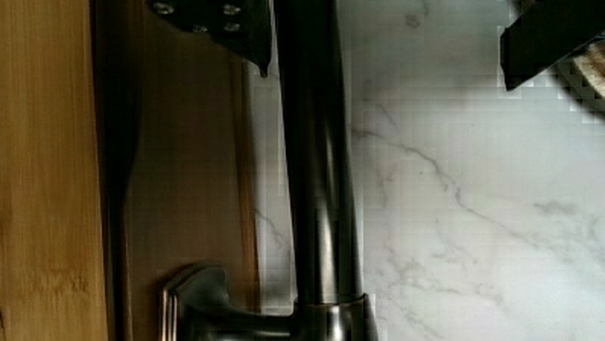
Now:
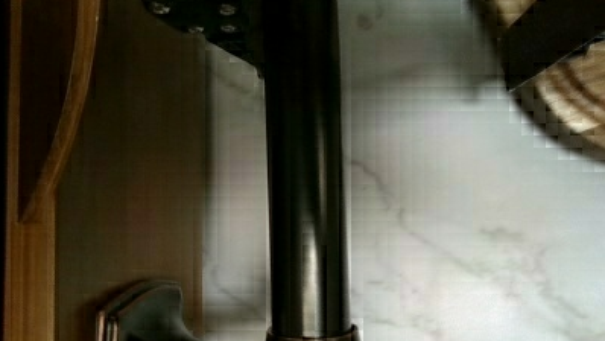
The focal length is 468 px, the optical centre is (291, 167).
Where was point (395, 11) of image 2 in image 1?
[441, 9]
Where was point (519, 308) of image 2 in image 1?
[574, 272]
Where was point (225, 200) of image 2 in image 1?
hidden
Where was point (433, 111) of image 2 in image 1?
[483, 98]
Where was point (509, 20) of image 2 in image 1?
hidden
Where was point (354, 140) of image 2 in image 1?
[410, 130]
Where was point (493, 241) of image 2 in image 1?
[546, 213]
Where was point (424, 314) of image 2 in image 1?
[485, 282]
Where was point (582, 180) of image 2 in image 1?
out of view
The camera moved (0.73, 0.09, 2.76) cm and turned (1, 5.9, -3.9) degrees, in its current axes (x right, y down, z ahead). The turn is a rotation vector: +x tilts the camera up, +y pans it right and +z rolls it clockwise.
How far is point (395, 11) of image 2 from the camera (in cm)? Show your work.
Match in image 1: (441, 9)
Lens distortion: small
With the camera's turn undone = (441, 9) rotated by (-1, -5.9, 3.9) degrees = (398, 31)
Shift in y = 31 − 11 = 20 px
Pixels from centre = 31 − 167 = -136 px
Depth = (focal length × move down − pixels from centre × move ahead) ÷ shift = (468 × 0.09 − (-136) × 2.76) ÷ 20 = (42.12 − (-375.36)) ÷ 20 = 417.48 ÷ 20 = 20.9 cm
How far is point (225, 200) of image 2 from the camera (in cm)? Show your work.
Match in image 1: hidden, so can't triangulate
Depth ≈ 21.3 cm
